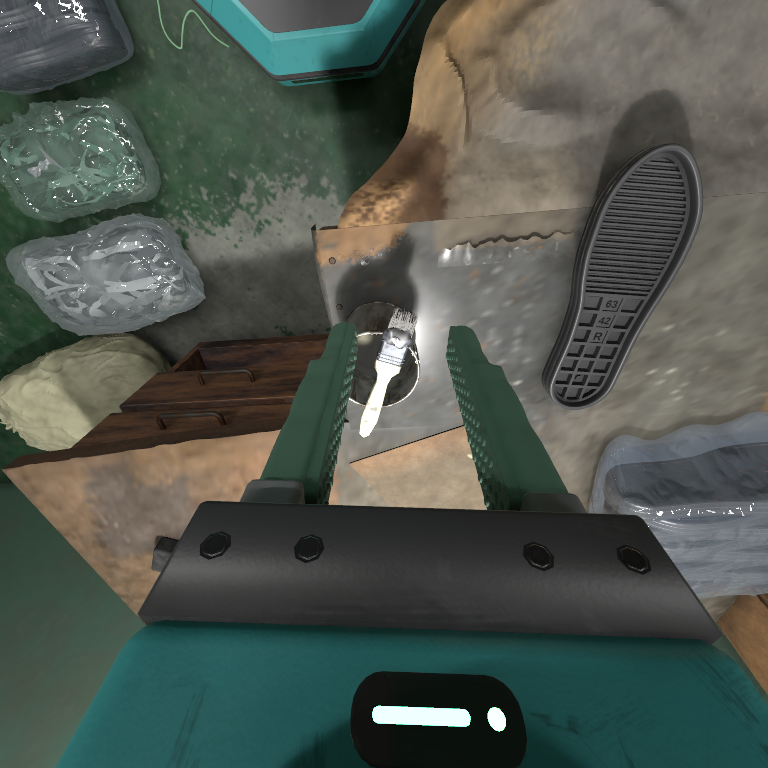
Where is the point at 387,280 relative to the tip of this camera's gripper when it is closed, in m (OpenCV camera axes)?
(-0.005, -0.097, 0.228)

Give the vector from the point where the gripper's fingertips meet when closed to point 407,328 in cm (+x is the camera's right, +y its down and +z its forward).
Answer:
(1.3, -3.1, 15.4)

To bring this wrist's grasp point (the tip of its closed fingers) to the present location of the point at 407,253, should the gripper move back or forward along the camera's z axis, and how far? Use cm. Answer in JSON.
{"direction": "forward", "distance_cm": 21.2}

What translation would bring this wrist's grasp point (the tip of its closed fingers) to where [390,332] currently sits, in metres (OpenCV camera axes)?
(-0.003, -0.027, 0.154)

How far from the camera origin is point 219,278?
960mm

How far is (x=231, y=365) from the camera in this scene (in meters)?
1.050

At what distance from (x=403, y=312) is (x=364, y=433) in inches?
5.76

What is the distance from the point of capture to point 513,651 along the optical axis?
44 millimetres

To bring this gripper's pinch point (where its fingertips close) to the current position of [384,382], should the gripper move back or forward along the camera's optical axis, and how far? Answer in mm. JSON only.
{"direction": "forward", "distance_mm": 185}

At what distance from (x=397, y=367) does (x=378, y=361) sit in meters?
0.020

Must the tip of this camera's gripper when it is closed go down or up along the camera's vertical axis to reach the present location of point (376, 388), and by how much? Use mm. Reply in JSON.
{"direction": "down", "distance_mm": 26}

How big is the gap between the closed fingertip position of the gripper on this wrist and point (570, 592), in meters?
0.128

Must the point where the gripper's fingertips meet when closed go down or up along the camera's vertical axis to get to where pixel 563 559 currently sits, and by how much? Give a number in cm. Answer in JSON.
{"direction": "down", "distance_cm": 4.9}

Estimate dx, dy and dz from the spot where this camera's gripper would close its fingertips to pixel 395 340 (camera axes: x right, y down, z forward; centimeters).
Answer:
(0.2, -2.0, 15.8)

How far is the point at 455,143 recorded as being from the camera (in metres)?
0.355

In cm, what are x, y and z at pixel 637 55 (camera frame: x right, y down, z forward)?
(24.1, -31.2, 32.8)

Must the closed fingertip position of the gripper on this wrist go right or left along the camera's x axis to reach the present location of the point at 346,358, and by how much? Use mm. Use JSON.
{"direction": "left", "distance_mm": 23}

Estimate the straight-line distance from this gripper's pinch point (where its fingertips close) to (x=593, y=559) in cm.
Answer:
12.4

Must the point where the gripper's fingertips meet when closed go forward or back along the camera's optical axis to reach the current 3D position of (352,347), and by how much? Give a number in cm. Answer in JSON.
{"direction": "back", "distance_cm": 2.2}

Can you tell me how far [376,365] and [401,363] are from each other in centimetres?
2.5
